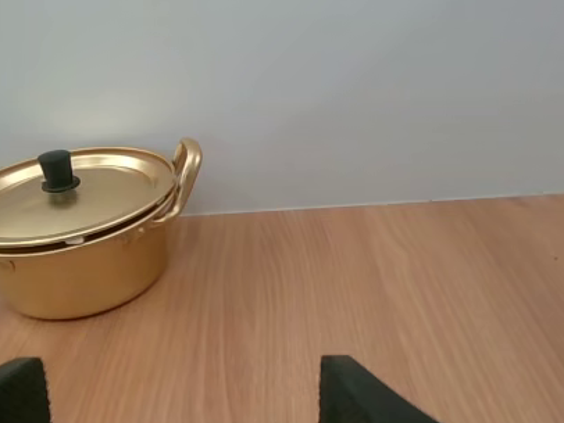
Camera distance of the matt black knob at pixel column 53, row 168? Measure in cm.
37.6 cm
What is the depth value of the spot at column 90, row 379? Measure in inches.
12.5 in
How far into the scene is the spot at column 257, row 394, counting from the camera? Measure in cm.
30.0 cm
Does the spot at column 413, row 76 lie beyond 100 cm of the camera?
no
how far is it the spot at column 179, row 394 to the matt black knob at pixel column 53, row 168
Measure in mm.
187 mm
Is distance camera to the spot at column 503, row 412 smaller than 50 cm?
yes
